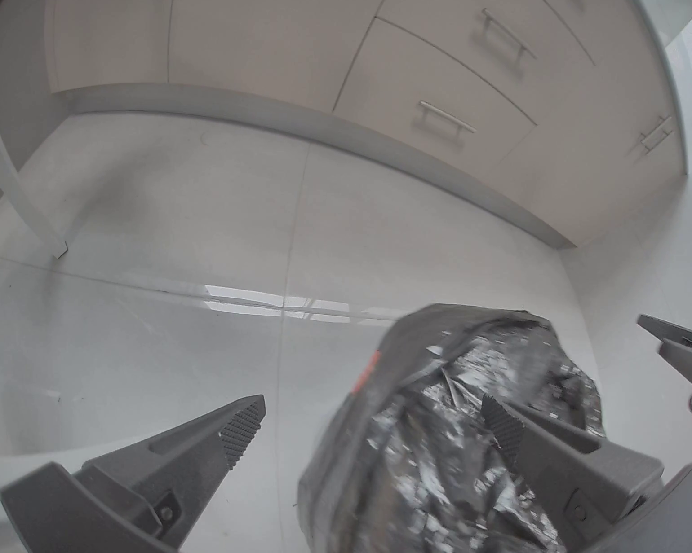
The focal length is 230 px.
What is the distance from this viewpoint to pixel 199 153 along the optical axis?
1.411 ft

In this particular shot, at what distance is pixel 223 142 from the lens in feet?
1.531

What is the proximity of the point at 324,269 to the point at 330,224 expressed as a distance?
0.107 metres

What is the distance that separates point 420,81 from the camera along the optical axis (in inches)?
14.74

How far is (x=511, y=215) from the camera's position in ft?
2.497

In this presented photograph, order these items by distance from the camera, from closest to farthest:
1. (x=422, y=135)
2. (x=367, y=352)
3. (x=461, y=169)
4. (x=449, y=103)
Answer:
1. (x=367, y=352)
2. (x=449, y=103)
3. (x=422, y=135)
4. (x=461, y=169)

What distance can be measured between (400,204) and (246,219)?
1.206ft

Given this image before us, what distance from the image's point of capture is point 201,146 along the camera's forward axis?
0.440m

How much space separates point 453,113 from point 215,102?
1.810ft

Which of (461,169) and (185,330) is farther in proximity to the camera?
(461,169)

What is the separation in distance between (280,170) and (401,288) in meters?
0.362

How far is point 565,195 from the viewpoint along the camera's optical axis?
1.864 ft

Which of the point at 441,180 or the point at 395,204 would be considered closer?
the point at 395,204

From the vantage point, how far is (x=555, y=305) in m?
0.674

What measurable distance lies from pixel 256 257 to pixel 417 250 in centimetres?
33.7

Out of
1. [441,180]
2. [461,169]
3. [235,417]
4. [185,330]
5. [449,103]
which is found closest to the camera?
[235,417]

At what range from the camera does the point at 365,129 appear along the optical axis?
506 millimetres

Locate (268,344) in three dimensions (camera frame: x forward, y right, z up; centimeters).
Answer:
(31.4, -11.0, -9.4)

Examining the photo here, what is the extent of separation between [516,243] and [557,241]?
420 mm

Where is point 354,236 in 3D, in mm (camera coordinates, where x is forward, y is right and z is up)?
(463, 17, 80)

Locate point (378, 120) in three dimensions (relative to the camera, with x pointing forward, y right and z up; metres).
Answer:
(0.464, 0.067, 0.354)

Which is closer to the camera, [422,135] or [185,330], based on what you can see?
[185,330]

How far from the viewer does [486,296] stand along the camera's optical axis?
529 millimetres
